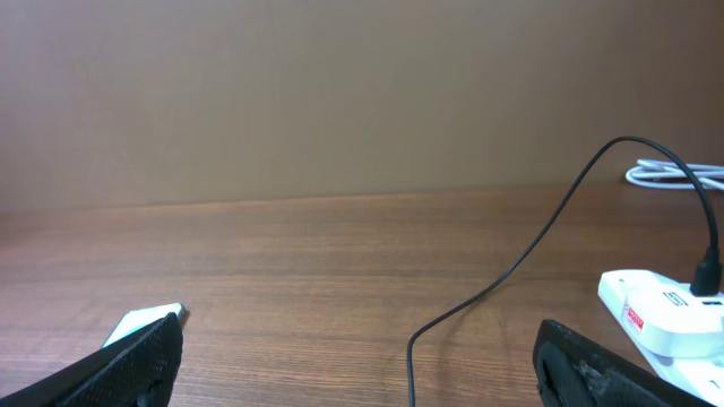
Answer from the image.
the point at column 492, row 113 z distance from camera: 22 in.
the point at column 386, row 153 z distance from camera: 24 in.
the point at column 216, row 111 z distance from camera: 24 in.
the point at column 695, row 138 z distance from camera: 21 in.
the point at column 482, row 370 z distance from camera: 12 in.
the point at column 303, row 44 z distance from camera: 22 in.
